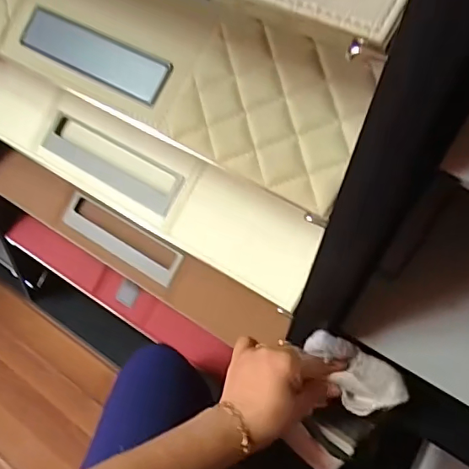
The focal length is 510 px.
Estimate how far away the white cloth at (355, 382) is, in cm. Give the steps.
Edge pixels: (303, 344), (406, 402)
Physical span ≈ 11.4 cm
Apparent span = sqrt((406 - 303)^2 + (402 - 344)^2) = 118 px
Distance from the camera = focal length * physical span / apparent span = 510 * 11.4 / 118 = 49.3 cm
